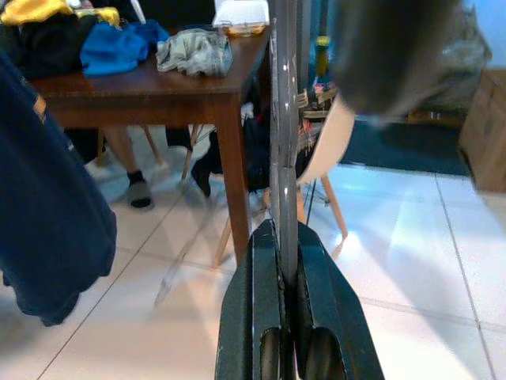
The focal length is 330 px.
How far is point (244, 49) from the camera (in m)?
0.85
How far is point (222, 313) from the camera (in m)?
0.07
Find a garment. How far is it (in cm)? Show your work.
Location: (198, 51)
Endpoints: (157, 52), (231, 52)
Size in the image = 231 - 157 = 74 px
True size ≈ 17.2 cm
Depth = focal length * true size / size in the image = 330 * 17.2 / 74 = 76.7 cm
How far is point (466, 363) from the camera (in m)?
0.83
